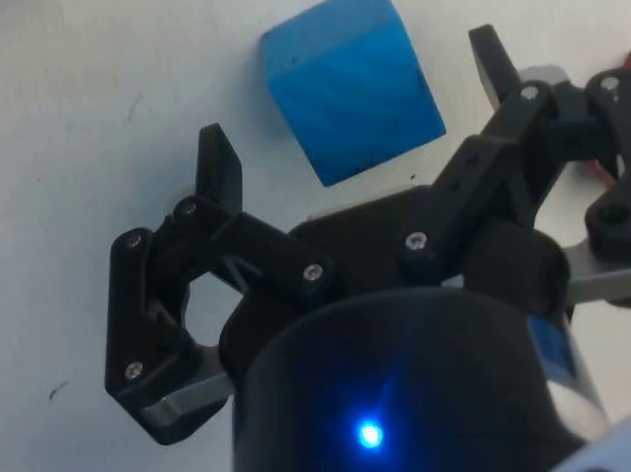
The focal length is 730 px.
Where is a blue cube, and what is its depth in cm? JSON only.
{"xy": [346, 82], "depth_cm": 24.7}
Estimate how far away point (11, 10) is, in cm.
28.1
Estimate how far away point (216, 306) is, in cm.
36.3
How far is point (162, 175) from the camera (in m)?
0.322
